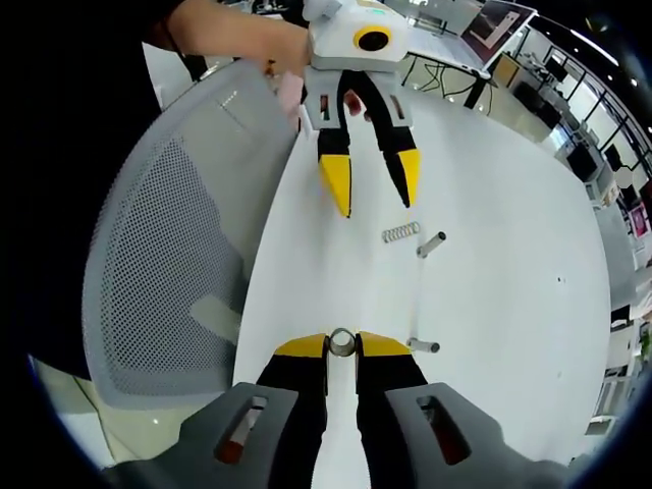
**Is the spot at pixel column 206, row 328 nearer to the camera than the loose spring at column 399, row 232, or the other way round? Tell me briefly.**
The spot at pixel column 206, row 328, by the look of it.

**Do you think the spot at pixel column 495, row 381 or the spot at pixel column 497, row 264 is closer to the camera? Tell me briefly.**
Closer: the spot at pixel column 495, row 381

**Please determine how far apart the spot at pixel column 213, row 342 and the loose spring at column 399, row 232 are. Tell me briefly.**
About 275 mm, straight-line.

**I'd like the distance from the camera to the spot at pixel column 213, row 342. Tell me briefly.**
206 mm or so.

